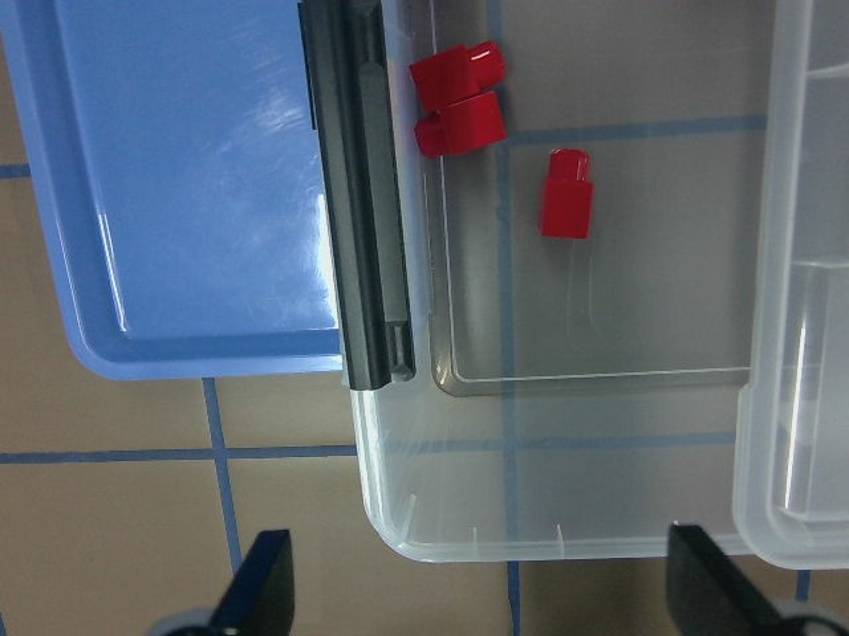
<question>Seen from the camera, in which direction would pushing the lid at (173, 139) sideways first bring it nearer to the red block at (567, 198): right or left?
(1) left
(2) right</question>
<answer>(2) right</answer>
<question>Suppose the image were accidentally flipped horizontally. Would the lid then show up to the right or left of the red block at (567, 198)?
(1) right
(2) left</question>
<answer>(1) right</answer>
